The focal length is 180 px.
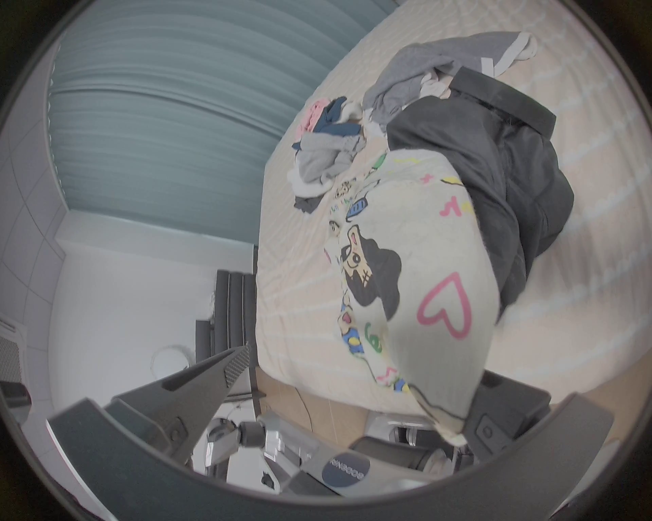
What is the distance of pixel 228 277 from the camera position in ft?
6.82

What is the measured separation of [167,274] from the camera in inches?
71.64

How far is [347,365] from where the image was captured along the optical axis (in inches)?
13.31

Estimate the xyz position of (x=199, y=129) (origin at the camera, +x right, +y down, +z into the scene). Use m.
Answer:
(-0.990, -1.037, 0.990)

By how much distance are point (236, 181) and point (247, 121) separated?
25.40 inches

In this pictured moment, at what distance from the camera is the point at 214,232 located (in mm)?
2053

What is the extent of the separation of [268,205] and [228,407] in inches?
89.32

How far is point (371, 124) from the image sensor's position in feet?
1.23

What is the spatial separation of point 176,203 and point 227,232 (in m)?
0.74

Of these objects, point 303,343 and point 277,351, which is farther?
point 277,351

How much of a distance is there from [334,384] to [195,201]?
2.11 m

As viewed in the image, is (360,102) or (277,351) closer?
(360,102)

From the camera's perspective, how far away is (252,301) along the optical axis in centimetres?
213.0

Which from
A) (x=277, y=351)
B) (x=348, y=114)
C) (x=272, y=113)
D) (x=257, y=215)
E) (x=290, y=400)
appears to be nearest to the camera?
(x=348, y=114)

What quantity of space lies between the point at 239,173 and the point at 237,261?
1182 millimetres

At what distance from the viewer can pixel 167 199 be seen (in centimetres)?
143.2

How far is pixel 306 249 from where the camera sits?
540 mm

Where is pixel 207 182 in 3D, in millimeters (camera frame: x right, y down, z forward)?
(-1170, -775, 1461)

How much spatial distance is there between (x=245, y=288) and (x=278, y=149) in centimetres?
171.5

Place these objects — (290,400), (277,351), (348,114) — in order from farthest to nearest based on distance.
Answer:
(290,400), (277,351), (348,114)

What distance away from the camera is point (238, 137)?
1.17 metres

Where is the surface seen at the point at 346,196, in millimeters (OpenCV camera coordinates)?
(40, -120, 314)

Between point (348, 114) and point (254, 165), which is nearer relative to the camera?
point (348, 114)
